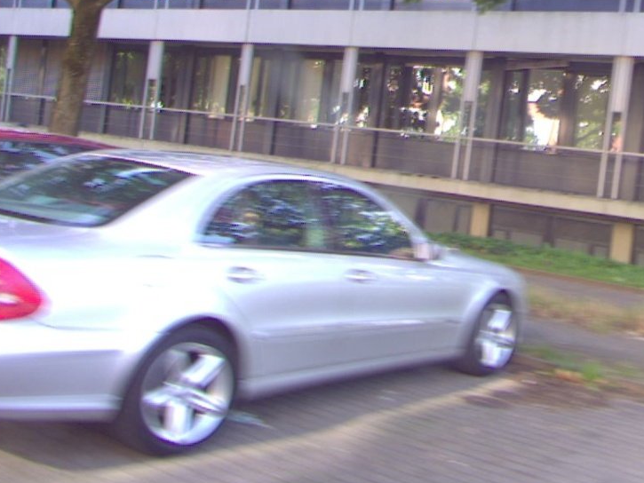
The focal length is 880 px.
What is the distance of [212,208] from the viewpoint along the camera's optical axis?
4779 millimetres

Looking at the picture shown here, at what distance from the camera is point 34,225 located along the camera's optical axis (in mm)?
4329

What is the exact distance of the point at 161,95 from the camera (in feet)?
107

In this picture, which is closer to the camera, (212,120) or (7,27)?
(212,120)

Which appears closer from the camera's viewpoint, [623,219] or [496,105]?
[623,219]

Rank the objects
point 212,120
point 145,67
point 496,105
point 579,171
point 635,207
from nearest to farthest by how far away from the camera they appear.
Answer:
point 635,207, point 579,171, point 496,105, point 212,120, point 145,67

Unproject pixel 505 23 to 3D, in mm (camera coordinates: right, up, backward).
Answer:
(4087, 4725, -19168)

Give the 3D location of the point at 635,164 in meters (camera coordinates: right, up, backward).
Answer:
(6.80, 1.60, -18.25)

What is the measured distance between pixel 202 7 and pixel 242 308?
2457 centimetres

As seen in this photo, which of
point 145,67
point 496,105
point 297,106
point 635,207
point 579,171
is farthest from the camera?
point 145,67

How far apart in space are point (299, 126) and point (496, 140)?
24.1ft

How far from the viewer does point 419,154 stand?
879 inches

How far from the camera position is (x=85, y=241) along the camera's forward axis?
4264mm

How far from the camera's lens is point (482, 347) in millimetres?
6552

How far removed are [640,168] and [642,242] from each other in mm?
1592

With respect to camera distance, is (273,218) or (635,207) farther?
(635,207)

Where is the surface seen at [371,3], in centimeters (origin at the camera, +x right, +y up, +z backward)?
(133, 610, -2341)

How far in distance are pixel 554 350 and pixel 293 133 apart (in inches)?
730

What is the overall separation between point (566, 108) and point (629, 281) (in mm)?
7872

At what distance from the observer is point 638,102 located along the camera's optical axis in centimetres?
1820

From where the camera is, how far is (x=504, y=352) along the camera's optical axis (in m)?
6.80

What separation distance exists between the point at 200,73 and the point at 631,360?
22883mm

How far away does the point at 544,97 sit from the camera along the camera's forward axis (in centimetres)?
1993
